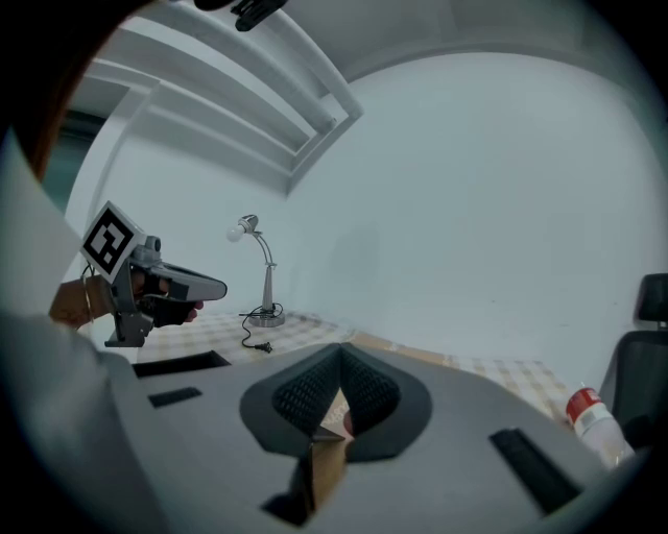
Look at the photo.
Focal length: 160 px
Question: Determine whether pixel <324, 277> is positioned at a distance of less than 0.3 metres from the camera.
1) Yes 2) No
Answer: 2) No

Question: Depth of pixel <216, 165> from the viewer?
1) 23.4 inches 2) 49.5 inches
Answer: 1) 23.4 inches

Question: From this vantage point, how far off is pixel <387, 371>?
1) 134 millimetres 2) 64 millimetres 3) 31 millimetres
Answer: 2) 64 millimetres

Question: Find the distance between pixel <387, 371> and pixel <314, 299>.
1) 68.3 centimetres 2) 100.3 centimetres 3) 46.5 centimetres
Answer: 1) 68.3 centimetres

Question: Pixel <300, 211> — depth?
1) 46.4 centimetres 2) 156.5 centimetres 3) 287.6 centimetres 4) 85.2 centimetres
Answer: 4) 85.2 centimetres

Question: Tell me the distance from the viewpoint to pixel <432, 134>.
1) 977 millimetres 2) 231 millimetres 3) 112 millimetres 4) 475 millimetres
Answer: 4) 475 millimetres

